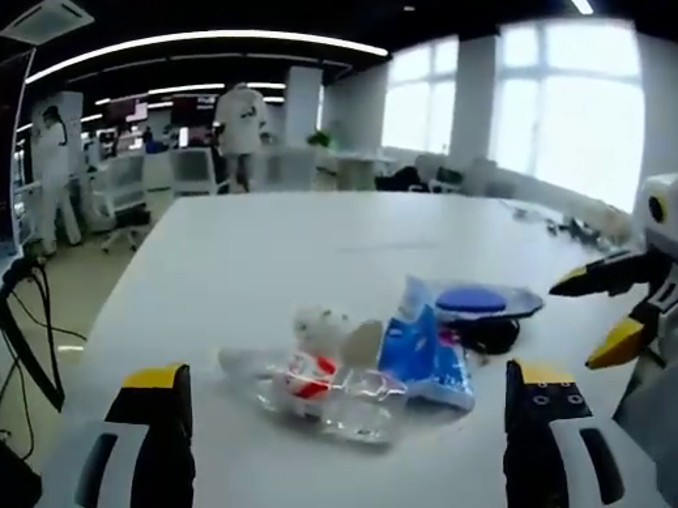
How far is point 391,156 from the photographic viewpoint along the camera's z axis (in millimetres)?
4371

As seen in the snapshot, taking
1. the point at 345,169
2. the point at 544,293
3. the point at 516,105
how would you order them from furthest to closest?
the point at 345,169
the point at 516,105
the point at 544,293

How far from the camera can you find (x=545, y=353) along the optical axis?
304mm

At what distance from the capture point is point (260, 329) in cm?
33.9

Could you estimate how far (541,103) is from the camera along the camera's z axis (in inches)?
72.87

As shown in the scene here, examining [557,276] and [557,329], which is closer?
[557,329]

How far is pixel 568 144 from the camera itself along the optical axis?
5.546 feet

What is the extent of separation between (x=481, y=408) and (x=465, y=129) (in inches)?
132.83

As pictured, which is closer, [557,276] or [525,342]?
[525,342]

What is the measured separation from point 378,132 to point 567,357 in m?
4.92

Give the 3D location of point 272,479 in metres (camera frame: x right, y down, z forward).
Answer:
(-0.053, 0.180, 0.162)

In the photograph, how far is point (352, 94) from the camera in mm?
5338

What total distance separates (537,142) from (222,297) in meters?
2.87

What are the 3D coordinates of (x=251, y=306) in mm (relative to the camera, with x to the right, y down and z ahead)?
(-127, 76, 385)

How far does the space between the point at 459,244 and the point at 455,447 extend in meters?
0.58

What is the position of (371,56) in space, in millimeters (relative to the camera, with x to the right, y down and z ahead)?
(632, -3830, 4398)

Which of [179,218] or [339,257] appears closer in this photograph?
[339,257]

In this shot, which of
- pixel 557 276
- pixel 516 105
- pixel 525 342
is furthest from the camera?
pixel 516 105

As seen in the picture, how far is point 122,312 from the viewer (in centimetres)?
31.6

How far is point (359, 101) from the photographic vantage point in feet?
16.51

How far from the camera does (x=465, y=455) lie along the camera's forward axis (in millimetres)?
185

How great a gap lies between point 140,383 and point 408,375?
0.26m

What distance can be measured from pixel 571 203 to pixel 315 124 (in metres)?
4.94
